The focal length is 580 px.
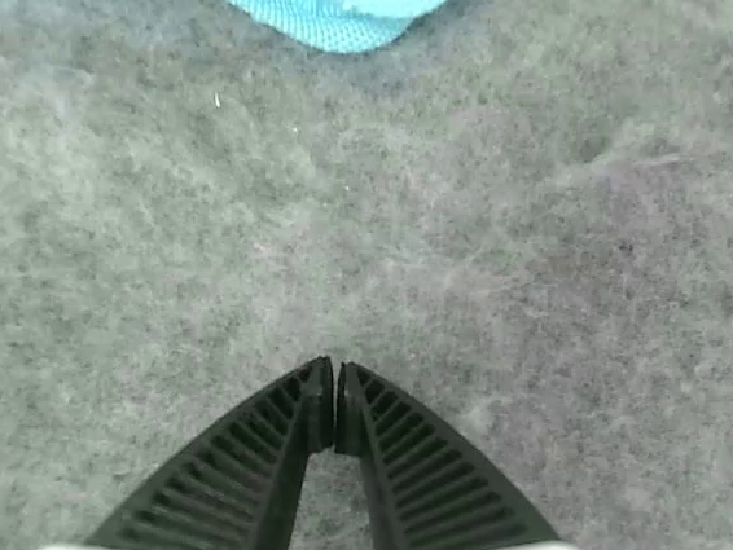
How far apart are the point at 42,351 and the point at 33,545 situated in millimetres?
41

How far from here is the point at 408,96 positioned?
143 millimetres

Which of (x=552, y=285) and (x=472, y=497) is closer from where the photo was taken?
(x=472, y=497)

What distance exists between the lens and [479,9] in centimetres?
14.8

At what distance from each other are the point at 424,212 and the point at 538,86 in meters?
0.045

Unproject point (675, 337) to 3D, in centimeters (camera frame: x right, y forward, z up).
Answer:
(7.8, 14.6, -1.6)

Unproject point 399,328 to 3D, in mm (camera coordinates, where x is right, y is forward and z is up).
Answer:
(8, 138, -13)

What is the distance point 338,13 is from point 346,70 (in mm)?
16

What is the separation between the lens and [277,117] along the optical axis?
0.456 feet

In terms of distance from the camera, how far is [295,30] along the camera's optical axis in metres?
0.134

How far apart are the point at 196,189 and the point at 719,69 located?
0.455 feet

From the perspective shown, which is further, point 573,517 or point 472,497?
point 573,517

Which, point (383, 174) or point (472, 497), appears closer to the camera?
point (472, 497)

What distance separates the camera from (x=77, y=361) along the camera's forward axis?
0.425 feet

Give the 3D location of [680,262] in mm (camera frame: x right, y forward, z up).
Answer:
(80, 148, 3)

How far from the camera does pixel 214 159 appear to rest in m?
0.136

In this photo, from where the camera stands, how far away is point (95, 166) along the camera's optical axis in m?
0.133

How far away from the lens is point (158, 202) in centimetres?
13.4

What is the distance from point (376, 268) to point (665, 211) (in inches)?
3.01

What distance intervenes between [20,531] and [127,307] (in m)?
0.052

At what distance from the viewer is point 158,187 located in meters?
0.135
